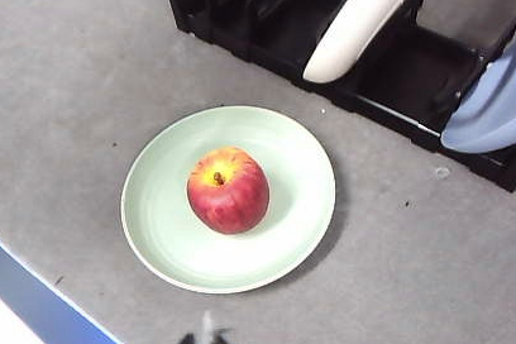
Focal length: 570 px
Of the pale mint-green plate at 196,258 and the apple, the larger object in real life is the pale mint-green plate.
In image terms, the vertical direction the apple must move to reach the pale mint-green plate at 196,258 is down.
